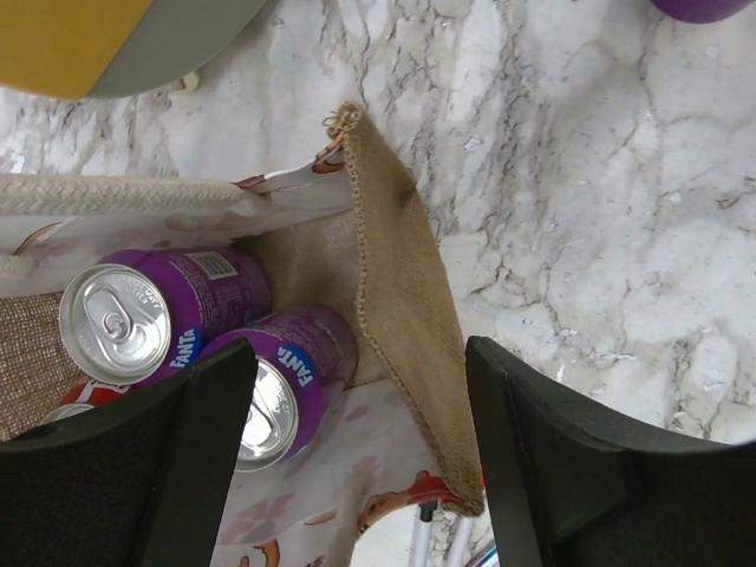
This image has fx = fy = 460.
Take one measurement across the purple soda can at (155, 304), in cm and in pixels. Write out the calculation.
Actual size ≈ 10.1 cm
Opposite edges: (73, 359), (236, 252)
Size in pixels = sqrt((236 - 73)^2 + (359 - 252)^2) = 195 px
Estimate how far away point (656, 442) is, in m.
0.065
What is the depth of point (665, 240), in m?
0.275
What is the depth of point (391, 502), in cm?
15.6
